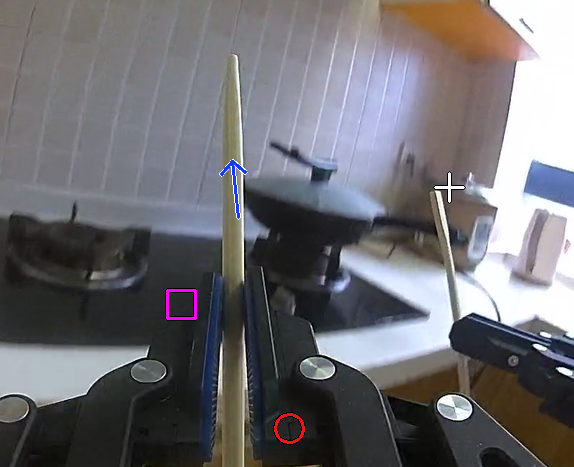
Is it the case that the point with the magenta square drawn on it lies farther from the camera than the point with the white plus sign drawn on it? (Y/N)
N

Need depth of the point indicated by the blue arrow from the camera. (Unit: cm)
Its depth is about 15.1 cm.

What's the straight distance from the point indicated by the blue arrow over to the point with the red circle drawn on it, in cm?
They're about 10.1 cm apart.

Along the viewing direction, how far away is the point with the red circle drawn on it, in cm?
Roughly 7.1 cm.

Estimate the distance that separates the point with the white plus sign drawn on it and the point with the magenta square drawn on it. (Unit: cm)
Just about 91.2 cm.

